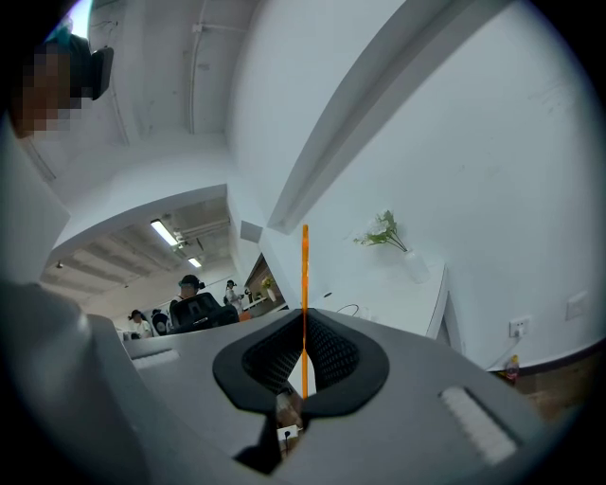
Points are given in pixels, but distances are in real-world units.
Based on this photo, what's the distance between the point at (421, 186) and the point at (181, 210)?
about 3.865 meters
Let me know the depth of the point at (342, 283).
about 0.916 meters
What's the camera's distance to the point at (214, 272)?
about 5.504 meters
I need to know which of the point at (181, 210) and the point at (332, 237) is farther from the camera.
the point at (181, 210)
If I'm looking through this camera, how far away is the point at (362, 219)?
about 0.654 meters
